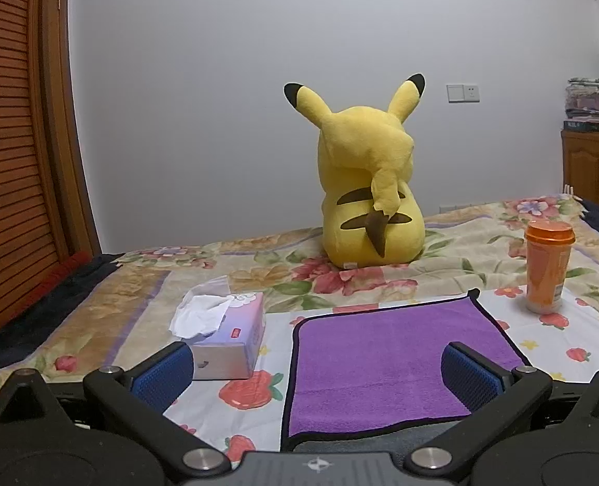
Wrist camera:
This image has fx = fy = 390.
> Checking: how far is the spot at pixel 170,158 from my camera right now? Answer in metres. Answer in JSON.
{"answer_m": 1.793}
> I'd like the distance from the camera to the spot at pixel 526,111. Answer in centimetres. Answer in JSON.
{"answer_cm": 166.9}
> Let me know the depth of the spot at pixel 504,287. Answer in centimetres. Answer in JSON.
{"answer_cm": 63.7}
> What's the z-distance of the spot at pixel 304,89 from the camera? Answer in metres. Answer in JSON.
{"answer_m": 0.923}
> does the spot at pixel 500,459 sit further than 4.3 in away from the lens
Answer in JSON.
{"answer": false}
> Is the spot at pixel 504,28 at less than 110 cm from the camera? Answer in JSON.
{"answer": false}
